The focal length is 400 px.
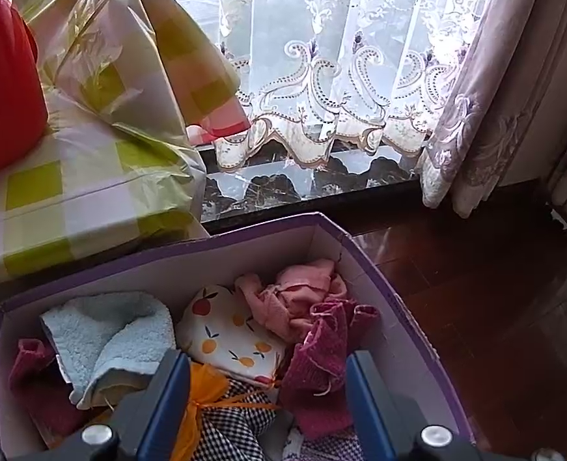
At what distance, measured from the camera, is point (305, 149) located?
1058 millimetres

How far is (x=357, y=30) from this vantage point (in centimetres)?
88.9

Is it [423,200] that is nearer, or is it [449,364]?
[449,364]

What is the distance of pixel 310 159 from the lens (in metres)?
1.070

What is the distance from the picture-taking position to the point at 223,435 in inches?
9.58

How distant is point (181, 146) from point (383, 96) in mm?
868

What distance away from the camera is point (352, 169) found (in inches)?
50.43

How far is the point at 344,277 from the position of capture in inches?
14.11

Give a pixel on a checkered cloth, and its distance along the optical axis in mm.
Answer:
(231,447), 240 mm

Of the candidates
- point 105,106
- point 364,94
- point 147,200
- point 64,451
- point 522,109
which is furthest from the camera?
point 364,94

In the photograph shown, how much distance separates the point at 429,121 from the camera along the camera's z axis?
1.144 metres

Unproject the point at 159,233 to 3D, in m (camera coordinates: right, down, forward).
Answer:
(-0.101, 0.002, 0.316)

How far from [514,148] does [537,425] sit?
2.578ft

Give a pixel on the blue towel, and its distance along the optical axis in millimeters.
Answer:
(107, 336), 286 millimeters

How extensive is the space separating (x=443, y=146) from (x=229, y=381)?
0.995 meters

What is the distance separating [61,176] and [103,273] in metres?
0.102

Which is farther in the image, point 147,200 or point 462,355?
point 462,355

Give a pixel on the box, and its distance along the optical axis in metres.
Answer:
(159,265), 0.321 metres

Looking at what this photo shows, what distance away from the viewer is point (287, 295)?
0.334 m

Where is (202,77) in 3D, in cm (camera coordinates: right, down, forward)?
(-10.8, -20.9, 50.8)
